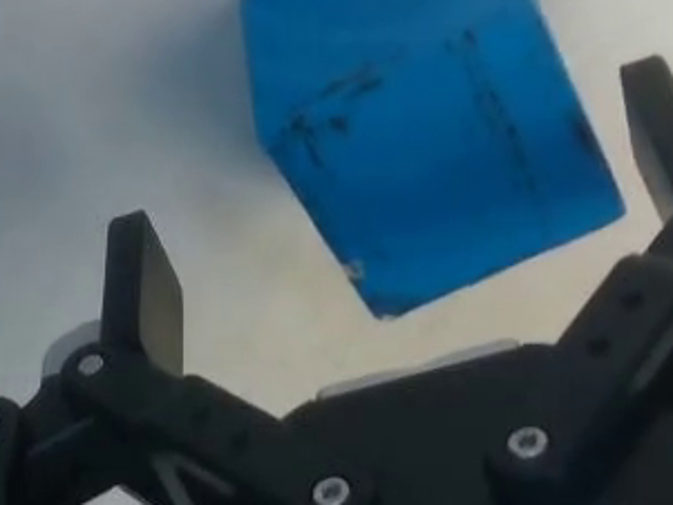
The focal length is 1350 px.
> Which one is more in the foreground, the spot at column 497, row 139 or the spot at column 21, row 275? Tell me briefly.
Should be the spot at column 497, row 139.
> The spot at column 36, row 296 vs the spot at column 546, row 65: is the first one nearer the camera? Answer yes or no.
No
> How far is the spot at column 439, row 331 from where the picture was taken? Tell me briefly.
32.9 cm, roughly.
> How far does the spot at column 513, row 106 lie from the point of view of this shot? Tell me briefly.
It's roughly 22.7 cm from the lens.
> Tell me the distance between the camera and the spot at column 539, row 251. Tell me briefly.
Close to 24.5 cm.
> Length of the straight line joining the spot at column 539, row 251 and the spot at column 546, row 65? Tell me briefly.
I'd say 3.7 cm.
